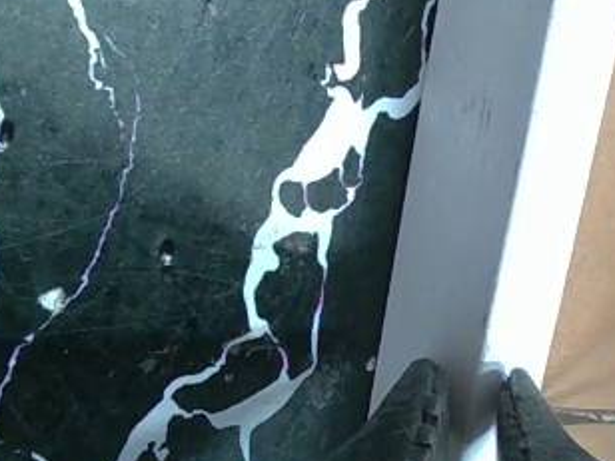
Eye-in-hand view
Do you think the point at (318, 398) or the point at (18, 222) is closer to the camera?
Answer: The point at (18, 222), by the look of it.
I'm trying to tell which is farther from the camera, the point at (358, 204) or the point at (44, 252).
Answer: The point at (358, 204) is further away.
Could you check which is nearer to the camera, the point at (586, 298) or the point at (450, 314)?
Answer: It's the point at (450, 314).
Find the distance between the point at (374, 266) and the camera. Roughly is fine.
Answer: 154 mm, roughly.
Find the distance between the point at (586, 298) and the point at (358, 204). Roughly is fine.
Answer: It comes to 54 mm.
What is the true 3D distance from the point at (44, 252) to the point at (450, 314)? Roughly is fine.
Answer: About 62 mm.
